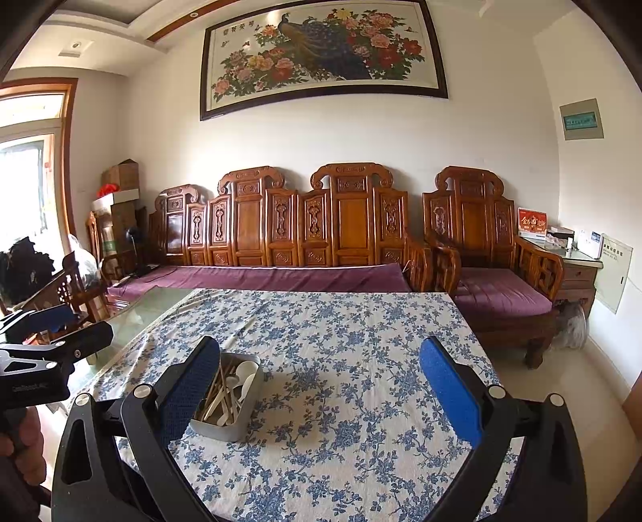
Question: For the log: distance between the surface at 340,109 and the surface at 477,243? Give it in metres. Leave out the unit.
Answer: 1.23

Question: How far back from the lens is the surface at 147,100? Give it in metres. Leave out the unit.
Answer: 1.47

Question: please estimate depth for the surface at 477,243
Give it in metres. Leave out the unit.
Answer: 1.35

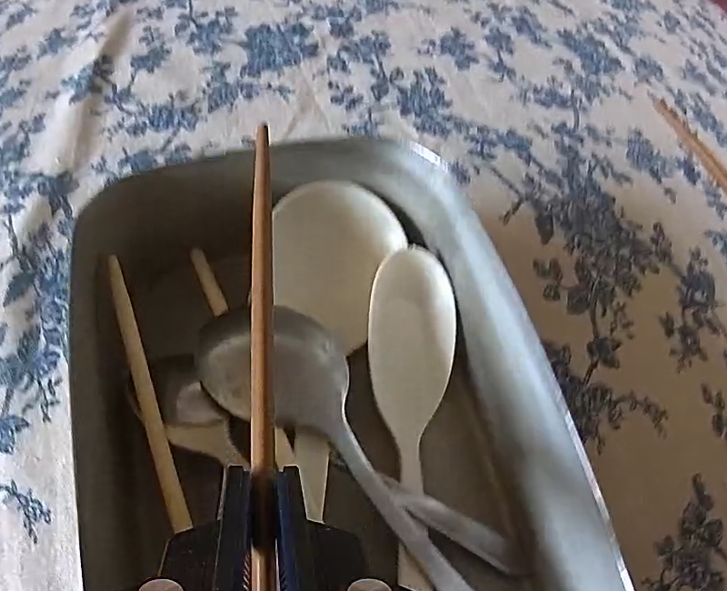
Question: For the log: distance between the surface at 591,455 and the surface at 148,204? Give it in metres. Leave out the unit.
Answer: 0.18

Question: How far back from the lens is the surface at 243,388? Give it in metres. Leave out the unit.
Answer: 0.15

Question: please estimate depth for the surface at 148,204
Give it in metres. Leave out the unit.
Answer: 0.17

